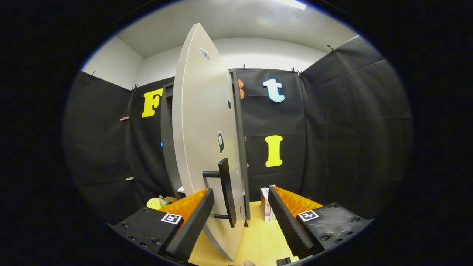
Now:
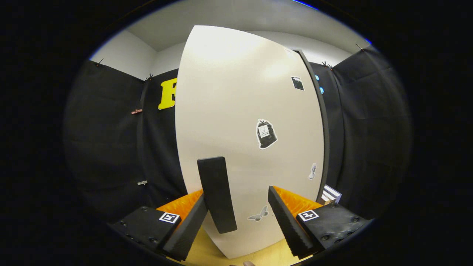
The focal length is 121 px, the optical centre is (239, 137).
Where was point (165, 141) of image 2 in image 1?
[147, 144]
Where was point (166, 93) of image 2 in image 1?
[147, 103]
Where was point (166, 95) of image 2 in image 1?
[147, 105]
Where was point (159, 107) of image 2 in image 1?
[142, 115]
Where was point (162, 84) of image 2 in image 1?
[144, 95]
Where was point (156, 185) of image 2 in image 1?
[141, 180]
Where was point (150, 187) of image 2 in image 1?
[136, 182]
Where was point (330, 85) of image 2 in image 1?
[294, 92]
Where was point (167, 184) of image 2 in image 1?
[150, 180]
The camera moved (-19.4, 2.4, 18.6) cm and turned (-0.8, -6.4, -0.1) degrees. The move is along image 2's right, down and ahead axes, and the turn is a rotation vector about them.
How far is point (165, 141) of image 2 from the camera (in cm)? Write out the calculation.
Same point in image 1: (147, 144)
Lens distortion: too large to triangulate
Depth by eye ~ 80.9 cm
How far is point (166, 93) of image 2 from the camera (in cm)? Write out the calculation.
Same point in image 1: (147, 103)
Lens distortion: too large to triangulate
Depth by eye ~ 85.3 cm
